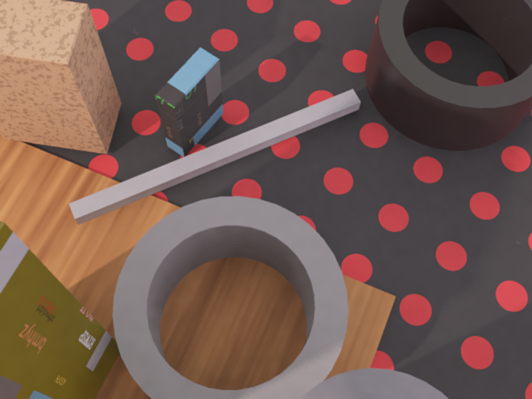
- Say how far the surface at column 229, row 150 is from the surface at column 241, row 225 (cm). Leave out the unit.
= 7
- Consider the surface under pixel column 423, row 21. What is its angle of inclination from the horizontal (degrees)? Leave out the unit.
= 90
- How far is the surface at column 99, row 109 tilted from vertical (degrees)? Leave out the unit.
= 0
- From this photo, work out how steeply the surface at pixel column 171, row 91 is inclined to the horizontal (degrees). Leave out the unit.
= 0
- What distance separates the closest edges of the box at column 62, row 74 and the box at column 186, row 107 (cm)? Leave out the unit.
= 3
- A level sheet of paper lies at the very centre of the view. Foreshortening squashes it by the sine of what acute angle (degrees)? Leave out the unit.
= 67
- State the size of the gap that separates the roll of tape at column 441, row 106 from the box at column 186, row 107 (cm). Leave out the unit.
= 9
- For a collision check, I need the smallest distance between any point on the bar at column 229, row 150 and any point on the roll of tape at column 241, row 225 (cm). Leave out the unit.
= 3
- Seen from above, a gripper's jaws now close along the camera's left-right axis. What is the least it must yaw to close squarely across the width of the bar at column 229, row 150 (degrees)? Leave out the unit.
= 62
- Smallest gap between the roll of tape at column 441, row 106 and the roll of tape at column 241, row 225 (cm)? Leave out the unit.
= 10
